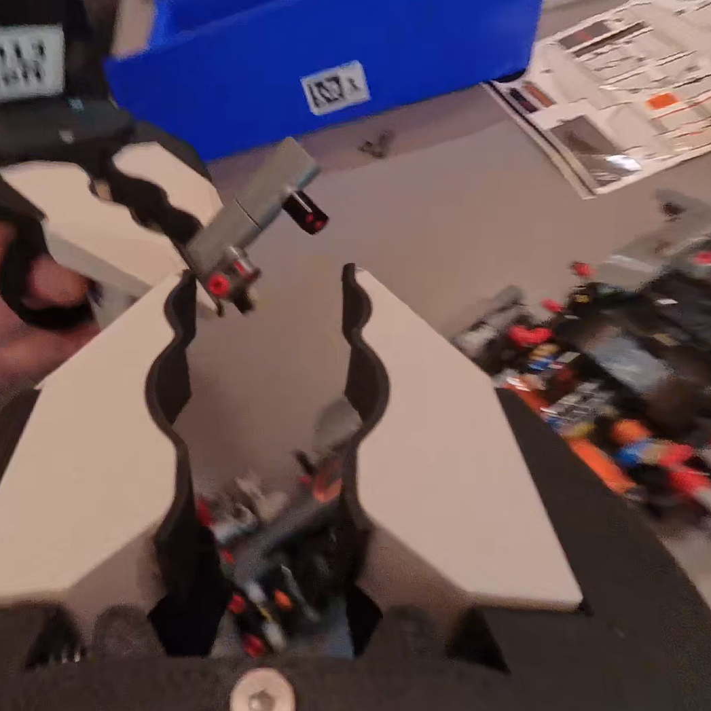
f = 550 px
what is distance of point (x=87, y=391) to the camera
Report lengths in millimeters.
85 millimeters.
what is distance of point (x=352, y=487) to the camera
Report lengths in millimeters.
79 millimeters.
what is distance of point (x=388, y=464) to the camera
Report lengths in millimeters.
81 millimeters.
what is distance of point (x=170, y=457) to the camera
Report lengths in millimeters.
77 millimeters.
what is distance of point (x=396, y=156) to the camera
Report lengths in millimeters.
371 millimeters.
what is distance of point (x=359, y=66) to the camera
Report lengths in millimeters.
358 millimeters.
